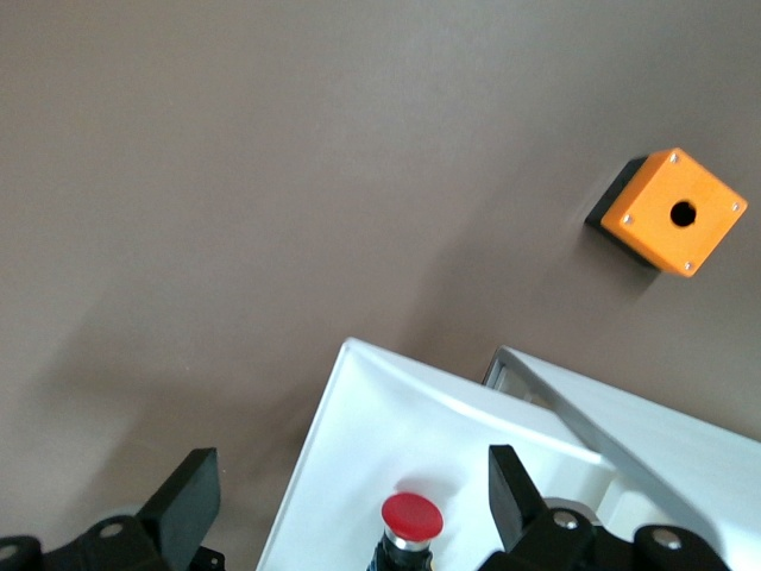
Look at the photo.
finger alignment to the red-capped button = right 1.2 inches, down 3.6 inches
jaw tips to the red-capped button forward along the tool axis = 4.0 inches
